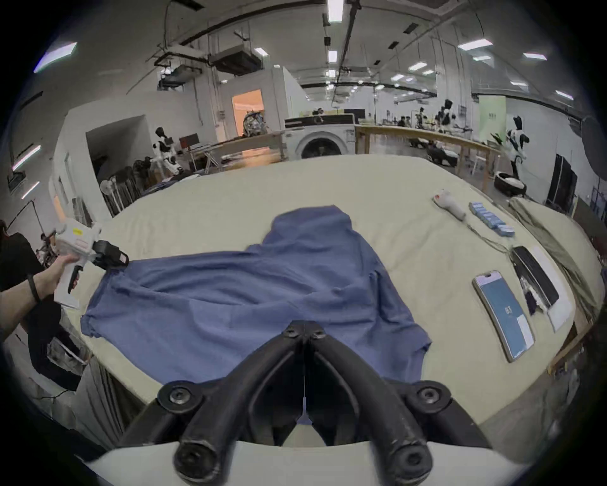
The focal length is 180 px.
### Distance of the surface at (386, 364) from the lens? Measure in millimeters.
Around 134 mm.

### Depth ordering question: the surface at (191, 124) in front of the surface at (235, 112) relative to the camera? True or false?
true

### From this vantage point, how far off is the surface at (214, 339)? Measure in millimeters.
It's about 166 mm away.

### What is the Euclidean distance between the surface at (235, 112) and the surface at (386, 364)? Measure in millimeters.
About 7527 mm, straight-line.

